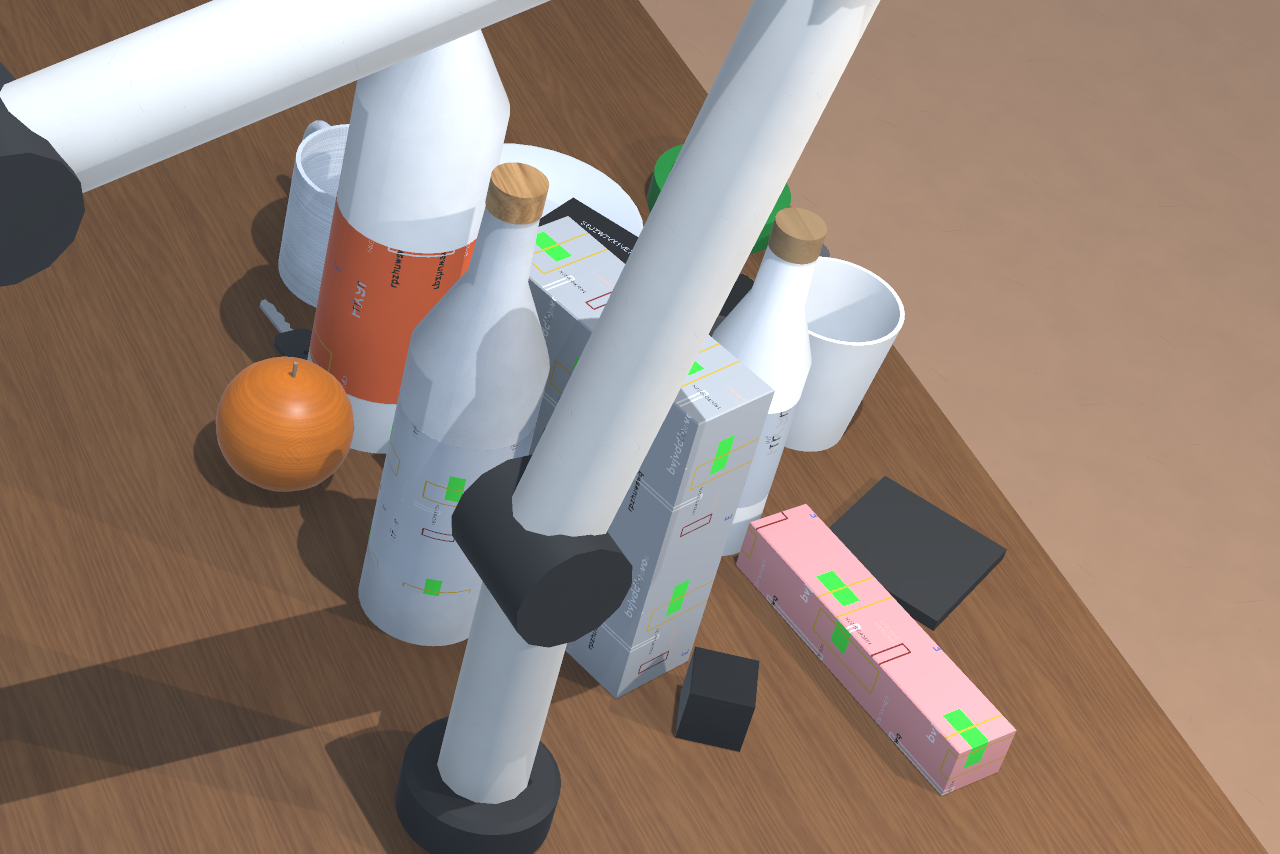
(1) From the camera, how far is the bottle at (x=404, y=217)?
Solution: About 1.57 m.
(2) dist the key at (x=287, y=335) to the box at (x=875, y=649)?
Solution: roughly 0.43 m
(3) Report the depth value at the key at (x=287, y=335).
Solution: I'd say 1.75 m.
